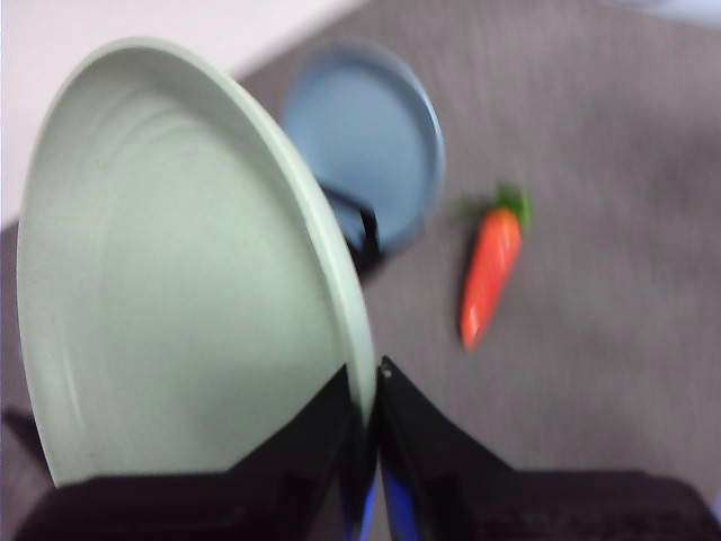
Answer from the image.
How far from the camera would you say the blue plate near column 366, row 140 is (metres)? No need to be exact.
Looks like 0.52 metres.
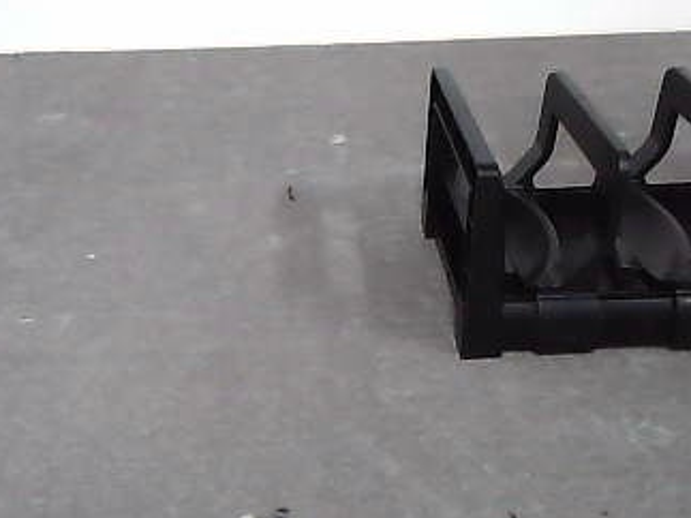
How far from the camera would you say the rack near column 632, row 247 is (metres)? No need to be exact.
Looks like 0.43 metres.
